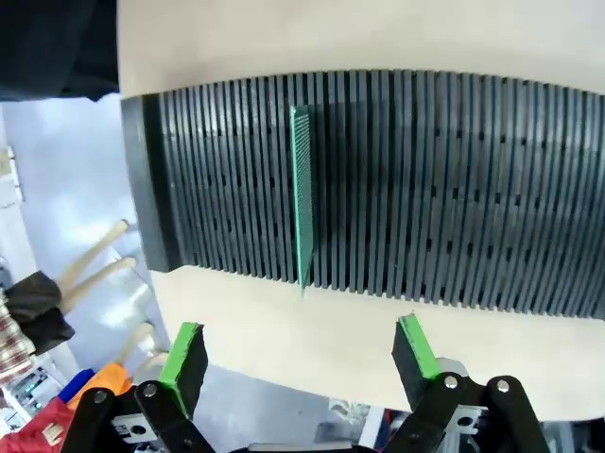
rack position in the image: (453, 189)
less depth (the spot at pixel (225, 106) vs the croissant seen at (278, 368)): Not in this picture
